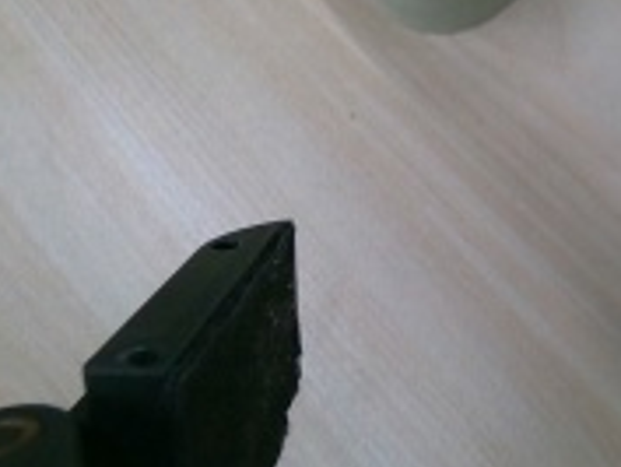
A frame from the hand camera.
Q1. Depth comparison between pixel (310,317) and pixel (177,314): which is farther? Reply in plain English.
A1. Of pixel (310,317) and pixel (177,314), the more remote from the camera is pixel (310,317).

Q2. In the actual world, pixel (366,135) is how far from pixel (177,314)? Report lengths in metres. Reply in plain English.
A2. The segment joining pixel (366,135) and pixel (177,314) has a length of 0.113m.

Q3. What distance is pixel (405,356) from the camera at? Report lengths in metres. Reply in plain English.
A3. Pixel (405,356) has a depth from the camera of 0.182m.

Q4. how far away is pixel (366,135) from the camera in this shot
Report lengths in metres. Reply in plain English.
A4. In this image, the depth of pixel (366,135) is roughly 0.185m.

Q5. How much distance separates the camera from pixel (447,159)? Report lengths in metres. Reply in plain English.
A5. From where the picture was taken, pixel (447,159) is about 0.179m away.

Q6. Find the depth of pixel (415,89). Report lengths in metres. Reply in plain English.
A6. Along the camera's viewing axis, pixel (415,89) is 0.181m out.

